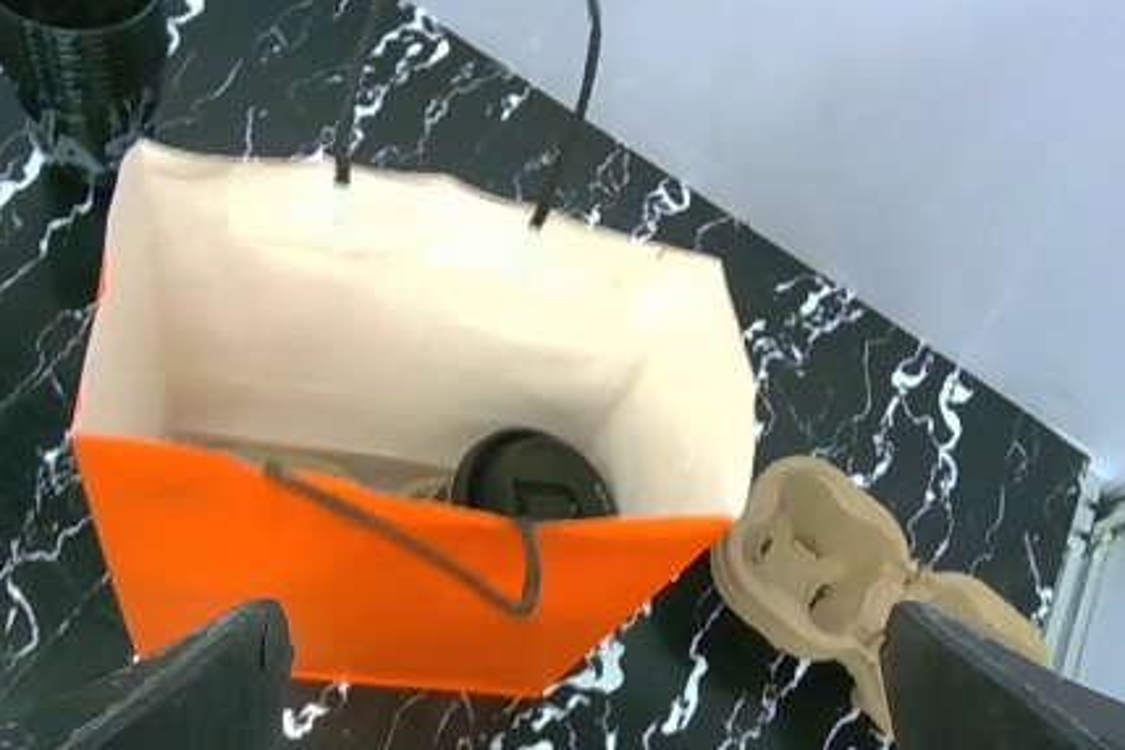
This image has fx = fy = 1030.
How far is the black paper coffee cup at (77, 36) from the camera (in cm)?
53.3
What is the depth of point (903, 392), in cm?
75.2
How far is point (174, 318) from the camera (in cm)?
43.1
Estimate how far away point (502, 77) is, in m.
0.75
